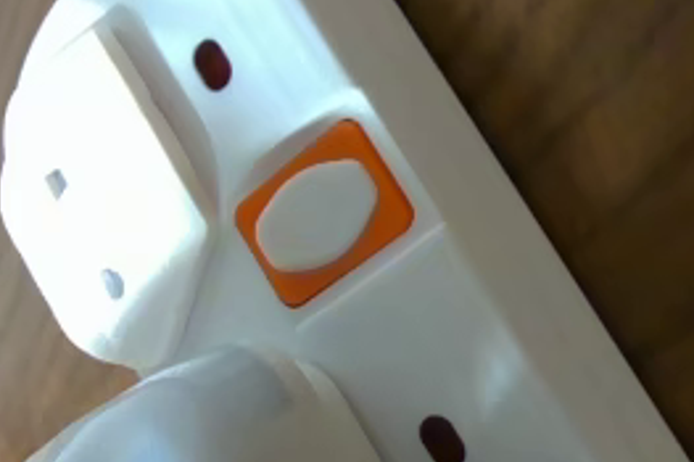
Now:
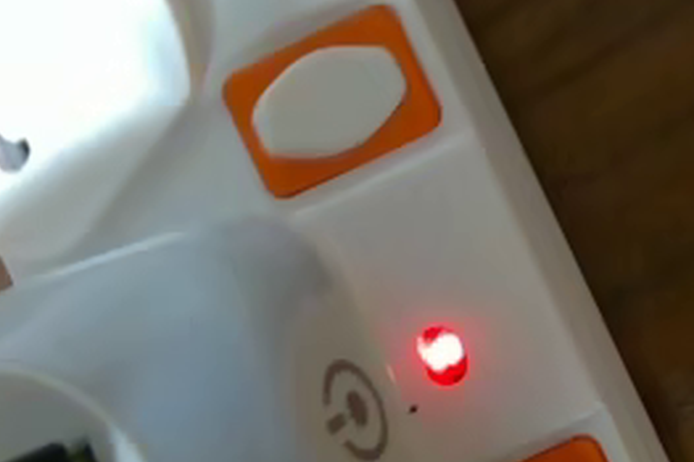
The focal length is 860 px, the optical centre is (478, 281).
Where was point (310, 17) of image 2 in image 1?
[286, 144]
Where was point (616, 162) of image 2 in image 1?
[617, 216]
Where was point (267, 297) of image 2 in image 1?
[215, 431]
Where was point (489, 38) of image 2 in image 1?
[482, 111]
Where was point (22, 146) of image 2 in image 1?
[117, 283]
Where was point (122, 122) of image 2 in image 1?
[171, 258]
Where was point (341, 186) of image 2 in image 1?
[336, 292]
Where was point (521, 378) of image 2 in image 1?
[517, 457]
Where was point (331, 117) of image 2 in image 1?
[317, 231]
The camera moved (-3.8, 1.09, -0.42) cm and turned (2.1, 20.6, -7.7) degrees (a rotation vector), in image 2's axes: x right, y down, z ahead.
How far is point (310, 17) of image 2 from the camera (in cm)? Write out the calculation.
In image 1: (286, 144)
Lens distortion: small
Without the rotation = (286, 144) rotated by (-2.1, -20.6, 7.7) degrees = (-58, 106)
Parallax in x = -58 - 310 = -368 px
Pixels from centre = -58 - 478 = -536 px
Depth = (focal length · move right - pixels from centre · move ahead) / parallax = (860 · (-3.8) - (-536) · (-0.42)) / (-368) = (-3268 - 225.12) / (-368) = -3493.12 / (-368) = 9.5 cm
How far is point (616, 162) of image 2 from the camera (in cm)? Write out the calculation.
In image 1: (617, 216)
Lens distortion: small
Without the rotation = (617, 216) rotated by (-2.1, -20.6, 7.7) degrees = (311, 246)
Parallax in x = 311 - 616 = -305 px
Pixels from centre = 311 - 478 = -167 px
Depth = (focal length · move right - pixels from centre · move ahead) / parallax = (860 · (-3.8) - (-167) · (-0.42)) / (-305) = (-3268 - 70.14) / (-305) = -3338.14 / (-305) = 10.9 cm
